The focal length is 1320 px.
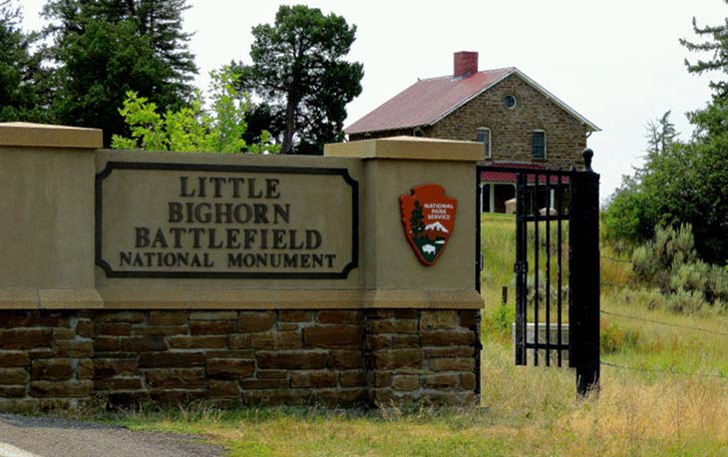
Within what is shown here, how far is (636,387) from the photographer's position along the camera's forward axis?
1291 centimetres

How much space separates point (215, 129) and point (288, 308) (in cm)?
1427

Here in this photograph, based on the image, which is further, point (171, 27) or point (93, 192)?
point (171, 27)

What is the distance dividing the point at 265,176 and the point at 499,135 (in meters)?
44.2

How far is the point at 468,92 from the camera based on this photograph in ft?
179

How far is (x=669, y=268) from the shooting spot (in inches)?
1217

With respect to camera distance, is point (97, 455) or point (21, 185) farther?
point (21, 185)

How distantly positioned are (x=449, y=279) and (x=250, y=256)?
190 cm

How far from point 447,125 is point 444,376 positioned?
4163 cm

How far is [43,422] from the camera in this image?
10820mm

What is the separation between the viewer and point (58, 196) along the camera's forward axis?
1157 centimetres

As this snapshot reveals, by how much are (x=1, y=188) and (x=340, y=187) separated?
3.10 meters

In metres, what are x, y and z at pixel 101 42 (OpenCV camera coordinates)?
(-10.45, -7.40, 52.47)

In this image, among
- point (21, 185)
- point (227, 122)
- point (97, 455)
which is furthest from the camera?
point (227, 122)

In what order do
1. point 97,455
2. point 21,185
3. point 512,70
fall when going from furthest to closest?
point 512,70 > point 21,185 > point 97,455

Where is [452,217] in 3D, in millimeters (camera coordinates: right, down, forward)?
(839, -109, 12539)

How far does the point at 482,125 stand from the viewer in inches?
2164

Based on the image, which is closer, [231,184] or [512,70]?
[231,184]

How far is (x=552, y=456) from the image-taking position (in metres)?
9.71

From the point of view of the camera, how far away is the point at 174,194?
12.1 m

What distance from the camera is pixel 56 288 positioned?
1153 centimetres

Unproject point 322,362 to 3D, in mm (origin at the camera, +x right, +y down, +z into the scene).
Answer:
(-388, 1258, 12367)

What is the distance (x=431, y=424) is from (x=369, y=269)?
172 centimetres
